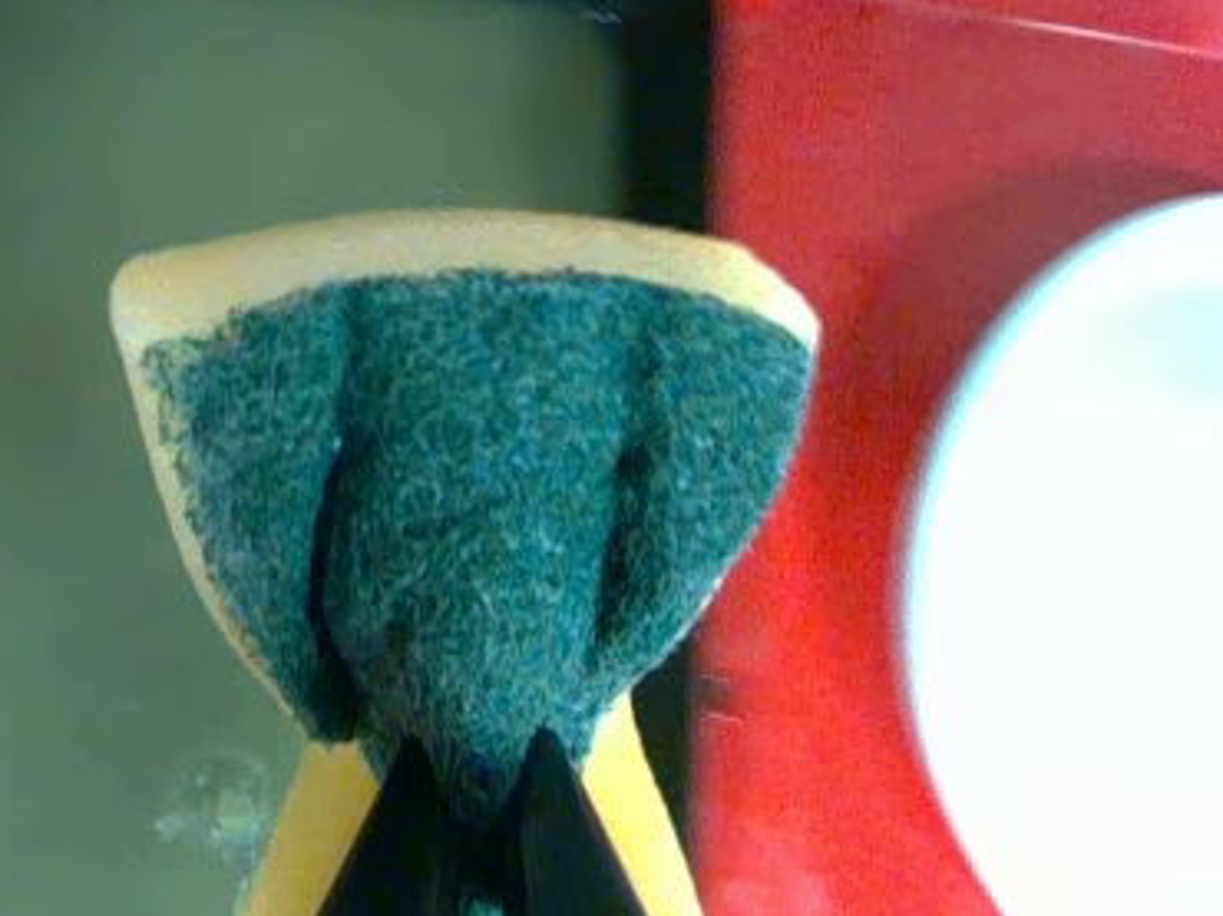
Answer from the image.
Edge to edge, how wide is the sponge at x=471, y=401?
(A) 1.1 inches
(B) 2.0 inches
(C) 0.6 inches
B
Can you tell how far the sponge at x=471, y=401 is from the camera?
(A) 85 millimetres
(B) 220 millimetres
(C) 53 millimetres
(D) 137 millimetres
A
